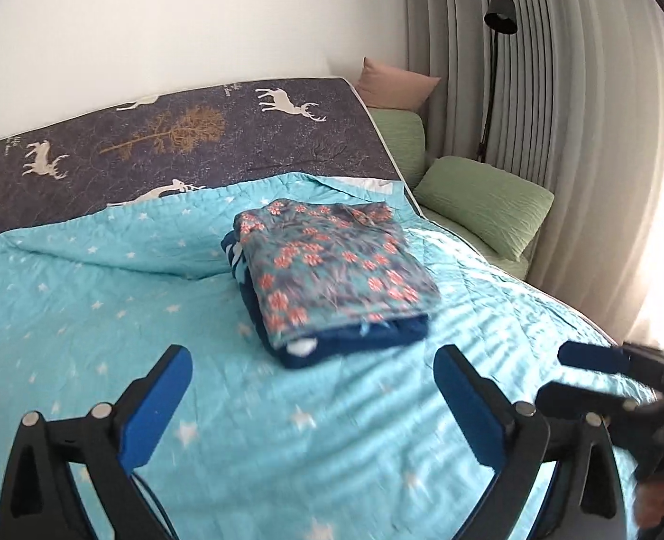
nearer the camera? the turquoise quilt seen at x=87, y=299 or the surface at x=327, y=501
The surface at x=327, y=501.
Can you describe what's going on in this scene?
A neat stack of folded fabric, with a floral piece on top, sits on a light blue bedspread dotted with stars. Dark gripper jaws with blue pads reach in from the bottom and right edges. Behind the bed are some cushions, a lamp and long pale curtains.
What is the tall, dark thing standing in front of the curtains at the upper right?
A floor lamp
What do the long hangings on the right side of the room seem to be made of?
They seem to be made of soft, pale woven fabric.
